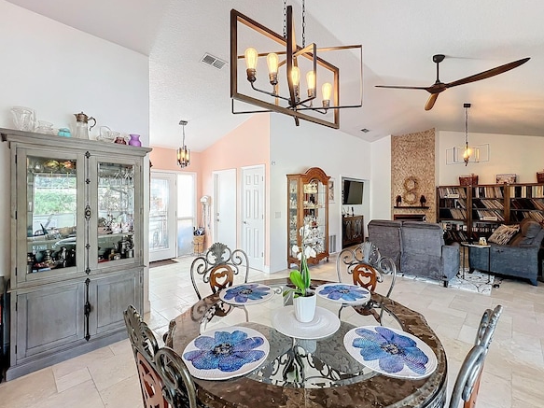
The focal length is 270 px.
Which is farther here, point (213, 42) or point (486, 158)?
point (486, 158)

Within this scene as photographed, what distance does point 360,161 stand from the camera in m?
8.23

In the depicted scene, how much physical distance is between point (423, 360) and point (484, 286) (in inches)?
172

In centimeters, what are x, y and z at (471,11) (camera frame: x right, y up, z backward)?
(178, 171, -233)

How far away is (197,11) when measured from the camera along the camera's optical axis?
9.15ft

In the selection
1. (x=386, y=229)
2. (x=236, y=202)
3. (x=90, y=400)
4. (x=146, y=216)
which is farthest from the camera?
(x=236, y=202)

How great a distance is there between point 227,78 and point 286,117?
1.80 m

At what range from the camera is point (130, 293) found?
3.00 metres

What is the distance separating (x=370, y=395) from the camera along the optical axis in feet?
3.28

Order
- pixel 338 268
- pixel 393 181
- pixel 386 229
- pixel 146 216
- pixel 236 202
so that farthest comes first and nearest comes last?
pixel 393 181
pixel 236 202
pixel 386 229
pixel 146 216
pixel 338 268

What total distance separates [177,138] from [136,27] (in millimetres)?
3353

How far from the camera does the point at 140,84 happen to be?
3411 mm

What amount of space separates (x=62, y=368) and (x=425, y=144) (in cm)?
904

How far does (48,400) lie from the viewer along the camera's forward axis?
2.08 metres

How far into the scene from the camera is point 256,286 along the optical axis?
2.27 meters

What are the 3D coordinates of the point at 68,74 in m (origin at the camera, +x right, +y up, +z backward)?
(-2.12, 1.36, -2.90)

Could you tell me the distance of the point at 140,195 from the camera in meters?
3.08

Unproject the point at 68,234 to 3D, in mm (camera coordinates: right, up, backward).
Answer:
(-1954, -297, -2674)

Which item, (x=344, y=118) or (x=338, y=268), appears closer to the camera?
(x=338, y=268)

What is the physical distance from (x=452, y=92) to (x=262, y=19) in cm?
348

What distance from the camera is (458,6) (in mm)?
2306

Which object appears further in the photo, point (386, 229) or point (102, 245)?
point (386, 229)

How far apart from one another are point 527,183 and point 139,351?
874 centimetres
